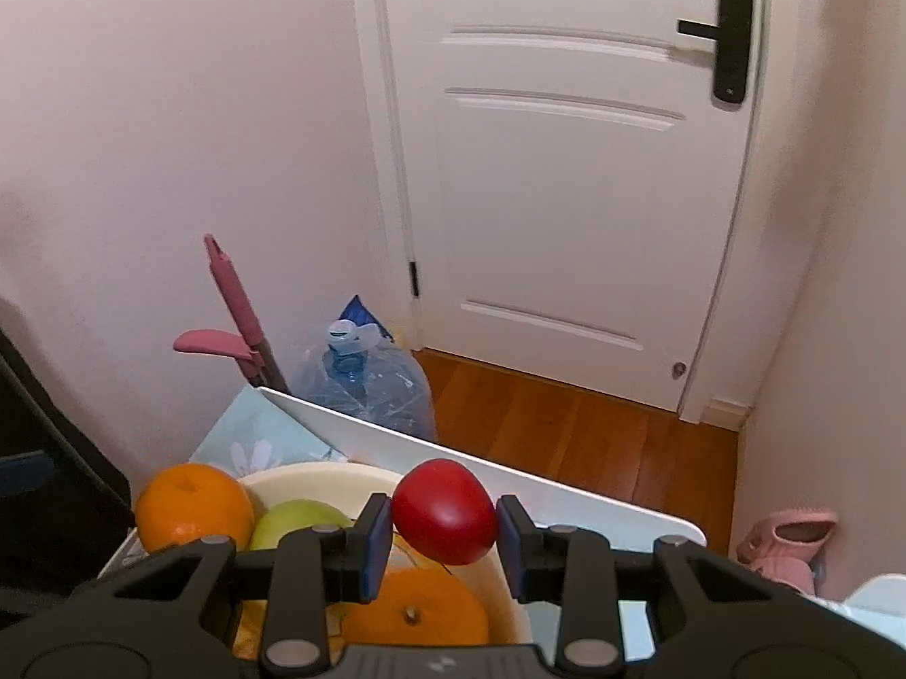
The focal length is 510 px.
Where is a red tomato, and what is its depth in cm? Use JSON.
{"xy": [442, 513], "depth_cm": 12.8}
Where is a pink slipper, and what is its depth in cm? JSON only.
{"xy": [782, 544], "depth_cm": 51.4}
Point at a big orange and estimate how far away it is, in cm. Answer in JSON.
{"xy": [189, 501], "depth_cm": 20.0}
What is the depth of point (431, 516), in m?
0.128
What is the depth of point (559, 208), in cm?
102.3
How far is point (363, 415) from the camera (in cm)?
82.1
